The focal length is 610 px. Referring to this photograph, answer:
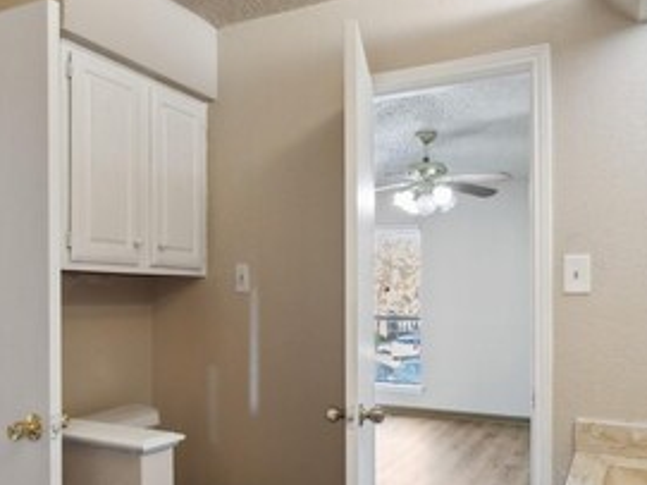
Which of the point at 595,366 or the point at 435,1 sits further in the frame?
the point at 435,1

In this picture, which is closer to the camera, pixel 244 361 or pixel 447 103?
pixel 244 361

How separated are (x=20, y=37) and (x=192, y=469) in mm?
1796

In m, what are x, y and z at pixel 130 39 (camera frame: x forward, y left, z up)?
(2.28, 0.69, 0.70)

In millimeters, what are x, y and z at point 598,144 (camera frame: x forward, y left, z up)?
(1930, -842, 286)

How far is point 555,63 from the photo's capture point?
2.03 meters

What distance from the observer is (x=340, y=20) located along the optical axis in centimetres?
250

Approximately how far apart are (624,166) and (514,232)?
14.1 feet

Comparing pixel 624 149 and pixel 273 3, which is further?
pixel 273 3

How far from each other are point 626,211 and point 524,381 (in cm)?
445

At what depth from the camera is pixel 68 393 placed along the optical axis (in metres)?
2.24

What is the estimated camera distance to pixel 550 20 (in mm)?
2071

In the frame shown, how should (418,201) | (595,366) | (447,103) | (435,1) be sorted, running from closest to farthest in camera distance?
1. (595,366)
2. (435,1)
3. (447,103)
4. (418,201)

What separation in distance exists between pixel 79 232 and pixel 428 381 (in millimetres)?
5051

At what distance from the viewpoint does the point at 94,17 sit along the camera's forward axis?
7.06ft

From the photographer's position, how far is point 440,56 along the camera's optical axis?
226cm

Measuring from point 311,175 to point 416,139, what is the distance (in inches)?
89.2

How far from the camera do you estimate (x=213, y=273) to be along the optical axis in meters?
2.63

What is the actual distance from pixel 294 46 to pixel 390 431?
429cm

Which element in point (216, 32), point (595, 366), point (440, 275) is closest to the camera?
point (595, 366)

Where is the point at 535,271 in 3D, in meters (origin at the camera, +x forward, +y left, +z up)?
(1.96, -0.68, -0.10)

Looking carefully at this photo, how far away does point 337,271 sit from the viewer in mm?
2387

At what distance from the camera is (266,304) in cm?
251
